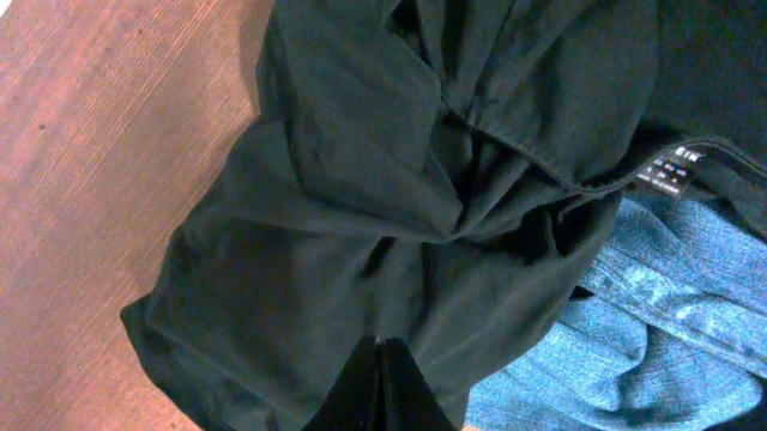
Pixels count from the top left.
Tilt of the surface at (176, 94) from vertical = 90 degrees
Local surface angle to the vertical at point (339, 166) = 68 degrees
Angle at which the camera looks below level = 79 degrees
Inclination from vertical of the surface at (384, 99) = 86 degrees
